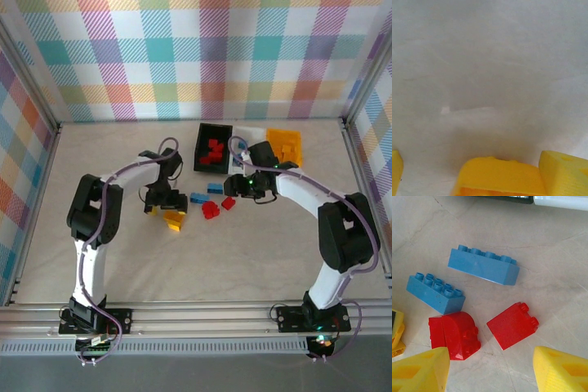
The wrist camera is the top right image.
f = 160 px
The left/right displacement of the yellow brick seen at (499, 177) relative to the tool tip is 0.015 m to the right.
